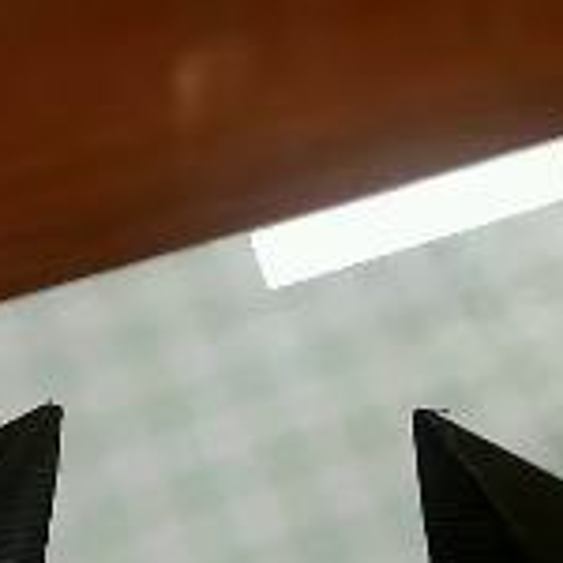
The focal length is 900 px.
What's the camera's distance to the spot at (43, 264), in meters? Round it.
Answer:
0.85 metres
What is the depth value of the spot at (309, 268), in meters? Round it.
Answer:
0.84 metres
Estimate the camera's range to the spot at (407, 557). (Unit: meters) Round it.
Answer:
0.69 metres
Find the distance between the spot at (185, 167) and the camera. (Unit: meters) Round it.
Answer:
0.93 metres
